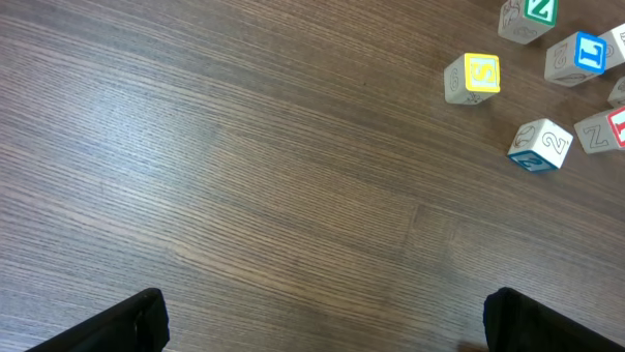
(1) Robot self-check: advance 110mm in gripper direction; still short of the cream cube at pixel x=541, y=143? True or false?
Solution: True.
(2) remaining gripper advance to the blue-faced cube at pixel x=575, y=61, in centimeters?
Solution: 21.9cm.
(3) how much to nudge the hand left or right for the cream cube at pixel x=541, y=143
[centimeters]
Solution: 16.3cm right.
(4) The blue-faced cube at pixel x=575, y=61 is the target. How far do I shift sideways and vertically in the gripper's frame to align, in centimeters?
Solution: 19.9cm right and 4.5cm up.
